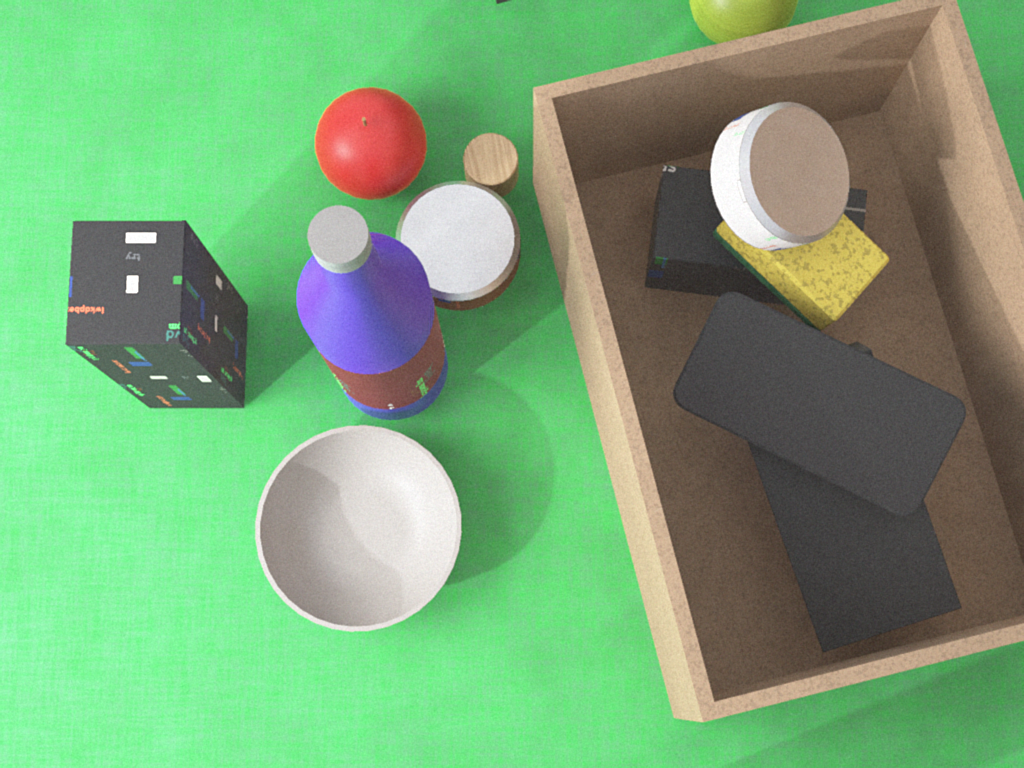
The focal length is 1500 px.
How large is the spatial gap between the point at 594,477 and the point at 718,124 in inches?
9.93

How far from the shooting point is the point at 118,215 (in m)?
1.061

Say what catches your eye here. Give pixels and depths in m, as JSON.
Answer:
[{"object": "bowl", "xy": [358, 528], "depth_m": 1.010}]

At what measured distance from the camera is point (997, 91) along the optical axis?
107.2 centimetres

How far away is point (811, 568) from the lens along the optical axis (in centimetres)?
91.7

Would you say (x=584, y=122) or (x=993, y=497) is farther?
(x=993, y=497)

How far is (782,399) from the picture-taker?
35.41 inches

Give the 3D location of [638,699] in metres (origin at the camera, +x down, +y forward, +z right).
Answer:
(0.207, 0.988, 0.083)

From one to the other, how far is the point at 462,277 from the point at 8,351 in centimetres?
32.1

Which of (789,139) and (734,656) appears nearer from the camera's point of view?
(789,139)

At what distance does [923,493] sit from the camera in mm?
885

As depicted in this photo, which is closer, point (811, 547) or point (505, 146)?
point (811, 547)

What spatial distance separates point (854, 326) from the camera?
1.035m

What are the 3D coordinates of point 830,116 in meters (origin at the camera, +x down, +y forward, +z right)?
(-0.187, 1.052, 0.223)

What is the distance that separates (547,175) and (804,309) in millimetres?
181

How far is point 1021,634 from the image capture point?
0.827 meters

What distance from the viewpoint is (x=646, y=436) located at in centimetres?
102.1

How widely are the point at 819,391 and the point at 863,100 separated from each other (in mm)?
251
